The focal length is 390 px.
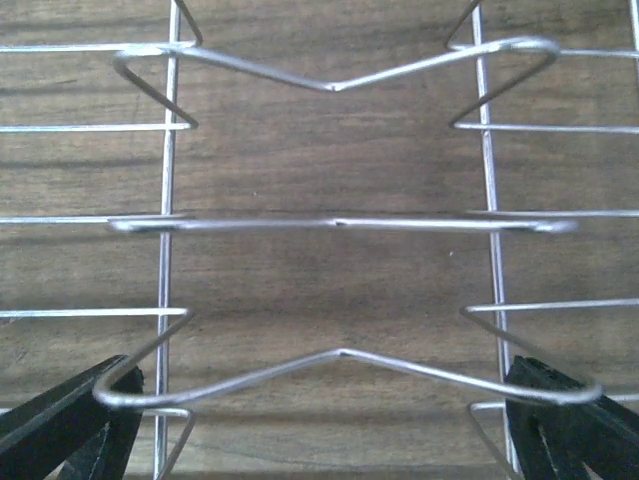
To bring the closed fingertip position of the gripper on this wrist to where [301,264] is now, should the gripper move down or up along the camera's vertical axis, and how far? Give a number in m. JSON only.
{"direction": "up", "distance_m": 0.025}

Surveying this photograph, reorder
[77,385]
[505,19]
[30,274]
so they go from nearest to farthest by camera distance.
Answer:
[77,385] < [30,274] < [505,19]

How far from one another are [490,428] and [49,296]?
6.99 inches

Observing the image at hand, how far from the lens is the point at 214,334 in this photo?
150 millimetres

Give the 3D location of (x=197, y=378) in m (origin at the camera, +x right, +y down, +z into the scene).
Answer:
(-0.046, 0.053, 0.147)

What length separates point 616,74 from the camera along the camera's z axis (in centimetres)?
16.9

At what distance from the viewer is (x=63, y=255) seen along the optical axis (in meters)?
0.152

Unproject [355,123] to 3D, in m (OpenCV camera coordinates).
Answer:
(0.016, -0.049, 0.163)

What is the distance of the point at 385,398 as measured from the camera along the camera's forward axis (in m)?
0.148

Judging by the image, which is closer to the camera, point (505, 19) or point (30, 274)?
point (30, 274)

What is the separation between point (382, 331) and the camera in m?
0.152

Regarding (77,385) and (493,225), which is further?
(493,225)

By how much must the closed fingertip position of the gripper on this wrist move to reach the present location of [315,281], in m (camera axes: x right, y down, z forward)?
(-0.003, -0.018, 0.059)

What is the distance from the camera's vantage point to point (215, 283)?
0.500ft

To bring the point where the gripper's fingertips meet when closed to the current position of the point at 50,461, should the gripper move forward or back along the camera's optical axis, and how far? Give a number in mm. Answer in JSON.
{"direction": "back", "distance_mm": 31}

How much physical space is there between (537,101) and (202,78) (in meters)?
0.144

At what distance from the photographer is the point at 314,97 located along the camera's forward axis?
0.538 feet

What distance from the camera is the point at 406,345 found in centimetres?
15.1

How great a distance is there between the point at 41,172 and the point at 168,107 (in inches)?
2.25

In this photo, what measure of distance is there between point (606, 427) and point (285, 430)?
0.110m

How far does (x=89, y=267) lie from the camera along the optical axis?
15.2cm

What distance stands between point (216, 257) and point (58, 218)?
0.065 m

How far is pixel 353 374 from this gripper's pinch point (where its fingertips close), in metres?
0.058

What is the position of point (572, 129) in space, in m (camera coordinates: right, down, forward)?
(0.109, -0.047, 0.165)

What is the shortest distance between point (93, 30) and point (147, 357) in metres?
0.139

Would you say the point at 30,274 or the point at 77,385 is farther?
the point at 30,274

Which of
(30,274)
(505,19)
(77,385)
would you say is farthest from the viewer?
(505,19)
